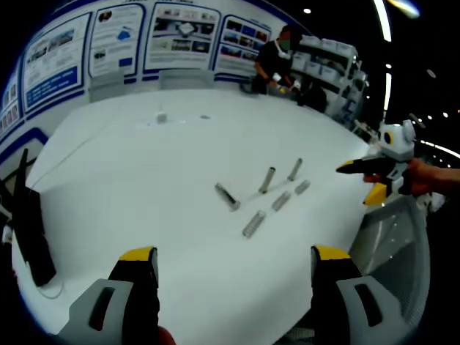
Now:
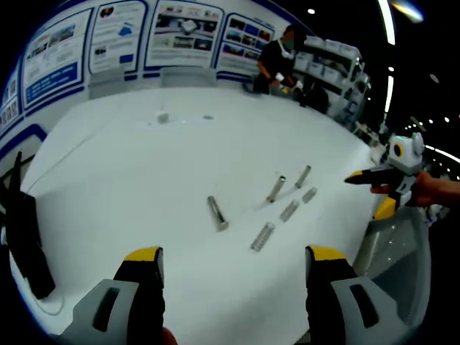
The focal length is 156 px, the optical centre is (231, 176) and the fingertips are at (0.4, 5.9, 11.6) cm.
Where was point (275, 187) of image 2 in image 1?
[266, 179]
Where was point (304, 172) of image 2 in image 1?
[296, 165]
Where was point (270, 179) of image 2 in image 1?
[263, 173]
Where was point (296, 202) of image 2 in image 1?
[288, 193]
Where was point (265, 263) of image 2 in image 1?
[257, 250]
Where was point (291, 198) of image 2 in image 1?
[283, 190]
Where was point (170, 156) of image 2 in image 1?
[168, 153]
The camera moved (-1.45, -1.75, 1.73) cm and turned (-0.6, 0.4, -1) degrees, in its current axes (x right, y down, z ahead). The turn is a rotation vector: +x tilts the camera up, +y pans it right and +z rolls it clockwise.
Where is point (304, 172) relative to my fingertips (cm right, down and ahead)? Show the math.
In image 1: (296, 165)
Lens distortion: small
Corrected for the turn = (296, 165) rotated by (0.6, -0.4, 1) degrees = (295, 165)
Disparity in x = 295 - 304 = -9 px, too small to triangulate
Depth ≈ 31.3 cm
Right of the camera ≈ 15.8 cm
Down from the camera ≈ -0.9 cm
From the fingertips = (right, down, depth) - fingertips = (15.8, -0.9, 31.3) - (0.4, 5.9, 11.6) = (15.4, -6.8, 19.7) cm
Between the fingers? no
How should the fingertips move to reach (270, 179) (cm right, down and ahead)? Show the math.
In image 1: (263, 173)
Lens distortion: small
Corrected for the turn = (263, 173) rotated by (0.6, -0.4, 1) degrees = (262, 172)
Disparity in x = 262 - 270 = -8 px, too small to triangulate
Depth ≈ 33.8 cm
Right of the camera ≈ 8.6 cm
Down from the camera ≈ 0.7 cm
From the fingertips = (right, down, depth) - fingertips = (8.6, 0.7, 33.8) - (0.4, 5.9, 11.6) = (8.2, -5.2, 22.2) cm
Between the fingers? no
